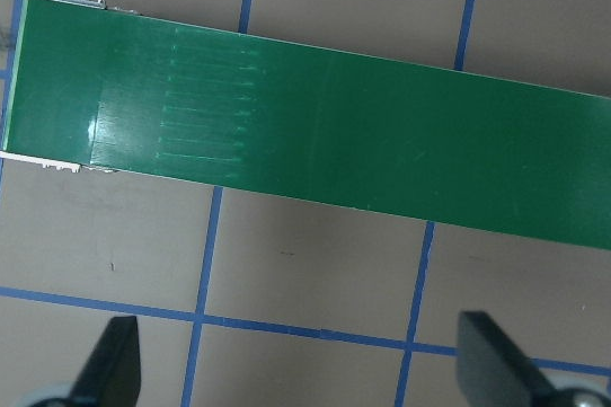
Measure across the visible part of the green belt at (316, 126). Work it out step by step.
Physical size ≈ 14.7 cm
Edges: (304, 198), (330, 49)
Apparent size = sqrt((330 - 304)^2 + (198 - 49)^2) = 151 px
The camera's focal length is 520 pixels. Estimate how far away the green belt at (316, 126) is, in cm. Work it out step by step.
Distance from the camera = focal length * physical size / apparent size = 520 * 14.7 / 151 = 50.6 cm
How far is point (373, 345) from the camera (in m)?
0.596
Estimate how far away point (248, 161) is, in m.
0.509
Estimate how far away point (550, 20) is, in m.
0.582
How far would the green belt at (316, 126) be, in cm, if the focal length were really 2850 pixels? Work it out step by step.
Distance from the camera = focal length * physical size / apparent size = 2850 * 14.7 / 151 = 277.5 cm
